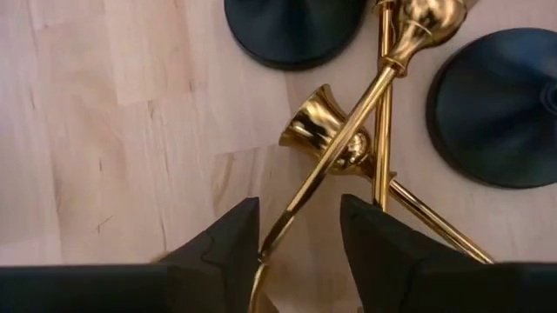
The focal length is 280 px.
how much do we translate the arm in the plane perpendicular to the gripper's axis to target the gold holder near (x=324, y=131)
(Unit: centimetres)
0.7 centimeters right and 2.8 centimeters up.

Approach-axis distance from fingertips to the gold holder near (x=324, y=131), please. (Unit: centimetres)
0.6 centimeters.

